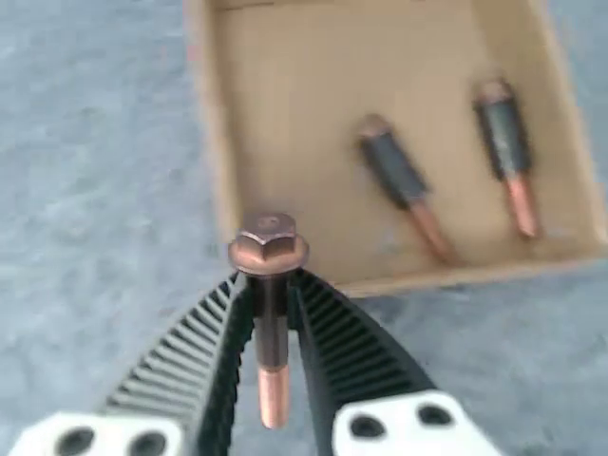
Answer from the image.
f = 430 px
Query: Checking: how far is the spot at (493, 60) from my camera right now?
[a] 457 mm
[b] 242 mm
Result: [b]
Query: What depth does the camera see the spot at (2, 395) at?
[a] 346 mm
[b] 188 mm
Result: [b]
Query: What's the as-the-crow-flies distance from the spot at (83, 194) to the spot at (465, 368)?
[a] 115 mm
[b] 67 mm
[c] 200 mm
[d] 39 mm
Result: [c]
Query: What depth would a depth sensor at the camera report for the spot at (83, 194)?
[a] 412 mm
[b] 212 mm
Result: [b]
Query: So how far away from us is the spot at (218, 217) in this picture?
[a] 103 mm
[b] 214 mm
Result: [b]
